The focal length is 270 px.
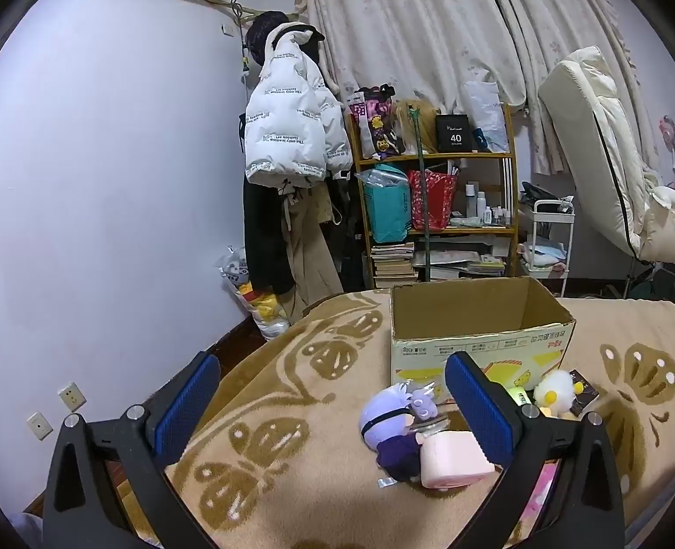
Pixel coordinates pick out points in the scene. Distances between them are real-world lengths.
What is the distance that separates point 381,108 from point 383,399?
42.93 inches

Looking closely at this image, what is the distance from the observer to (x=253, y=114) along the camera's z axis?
788 mm

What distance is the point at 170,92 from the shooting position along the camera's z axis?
817 mm

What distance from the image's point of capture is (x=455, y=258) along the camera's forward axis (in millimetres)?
1148

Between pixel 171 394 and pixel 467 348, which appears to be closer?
pixel 171 394

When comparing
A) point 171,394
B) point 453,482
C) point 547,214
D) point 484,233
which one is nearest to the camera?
point 171,394

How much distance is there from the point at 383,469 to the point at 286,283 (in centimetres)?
98.9

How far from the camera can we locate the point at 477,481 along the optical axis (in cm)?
19.5

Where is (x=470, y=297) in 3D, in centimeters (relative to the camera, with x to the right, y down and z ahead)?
(21.2, 3.6, 39.2)

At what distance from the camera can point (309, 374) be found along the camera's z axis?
0.426 meters

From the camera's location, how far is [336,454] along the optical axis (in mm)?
270

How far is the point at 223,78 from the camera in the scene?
1.057 metres

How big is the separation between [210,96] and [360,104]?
754 mm

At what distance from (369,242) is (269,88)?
779mm

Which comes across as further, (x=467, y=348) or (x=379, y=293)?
(x=379, y=293)

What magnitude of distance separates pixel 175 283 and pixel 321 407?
3.031 ft

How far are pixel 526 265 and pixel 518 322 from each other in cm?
69.0

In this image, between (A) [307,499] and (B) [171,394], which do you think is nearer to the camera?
(B) [171,394]

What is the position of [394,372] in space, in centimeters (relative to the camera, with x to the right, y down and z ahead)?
(6.7, 11.4, 29.4)

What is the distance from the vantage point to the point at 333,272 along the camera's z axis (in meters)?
1.228

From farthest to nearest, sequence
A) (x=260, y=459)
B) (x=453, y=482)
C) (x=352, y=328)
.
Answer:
(x=352, y=328) → (x=260, y=459) → (x=453, y=482)

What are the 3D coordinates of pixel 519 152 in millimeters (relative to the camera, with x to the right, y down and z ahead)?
(939, -625, 1047)

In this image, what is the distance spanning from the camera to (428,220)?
1.046 metres
